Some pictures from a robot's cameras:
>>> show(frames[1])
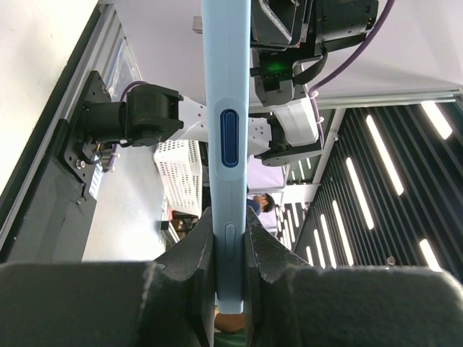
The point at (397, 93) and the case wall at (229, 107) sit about 92.3 centimeters from each other.
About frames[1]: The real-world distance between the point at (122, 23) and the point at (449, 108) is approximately 283.8 centimeters.
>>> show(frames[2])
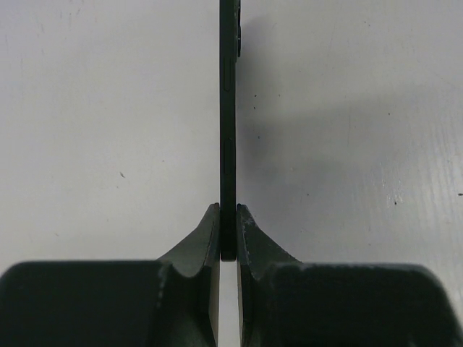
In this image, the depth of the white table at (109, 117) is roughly 27.6 centimeters.
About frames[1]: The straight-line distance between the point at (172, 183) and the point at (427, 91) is 82.6 centimeters.
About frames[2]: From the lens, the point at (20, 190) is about 36.4 centimeters away.
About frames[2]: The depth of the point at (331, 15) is 17.6 centimeters.
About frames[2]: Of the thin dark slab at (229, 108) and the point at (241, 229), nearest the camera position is the point at (241, 229).
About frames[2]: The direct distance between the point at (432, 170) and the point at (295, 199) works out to 8.0 centimeters.
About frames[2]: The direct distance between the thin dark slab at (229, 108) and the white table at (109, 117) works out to 18.6 centimeters.
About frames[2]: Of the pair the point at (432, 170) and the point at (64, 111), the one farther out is the point at (64, 111).
